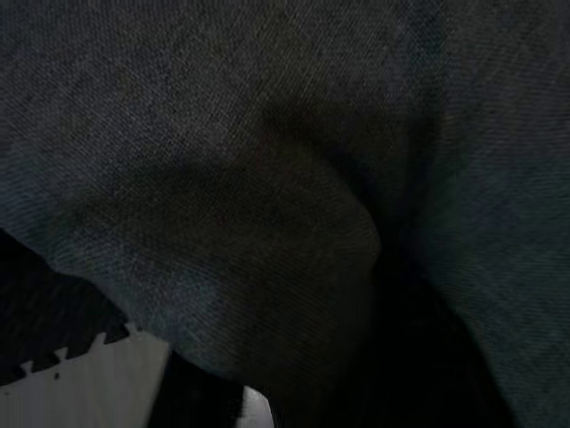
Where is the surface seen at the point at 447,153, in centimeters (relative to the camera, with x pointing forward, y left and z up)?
(7.0, -3.1, 1.1)

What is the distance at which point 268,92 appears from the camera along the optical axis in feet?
0.196

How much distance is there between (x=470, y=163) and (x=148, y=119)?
0.196 ft

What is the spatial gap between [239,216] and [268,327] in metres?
0.018

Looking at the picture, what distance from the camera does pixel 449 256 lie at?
0.267 ft

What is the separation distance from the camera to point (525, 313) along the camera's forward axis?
7.5 cm

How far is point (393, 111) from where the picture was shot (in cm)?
6.8

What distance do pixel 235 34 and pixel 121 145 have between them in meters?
0.027

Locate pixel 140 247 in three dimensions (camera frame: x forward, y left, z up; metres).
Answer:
(0.060, 0.025, -0.006)

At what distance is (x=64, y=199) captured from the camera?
0.062 metres

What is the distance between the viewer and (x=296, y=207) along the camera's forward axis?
62 millimetres

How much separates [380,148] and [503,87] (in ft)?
0.080

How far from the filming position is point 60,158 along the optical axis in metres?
0.062

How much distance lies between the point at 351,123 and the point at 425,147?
0.054ft

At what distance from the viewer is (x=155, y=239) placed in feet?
0.199

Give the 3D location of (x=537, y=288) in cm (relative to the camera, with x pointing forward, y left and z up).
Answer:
(7.5, -5.2, -1.6)

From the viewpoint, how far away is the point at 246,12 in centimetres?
5.9

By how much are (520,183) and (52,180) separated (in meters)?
0.086
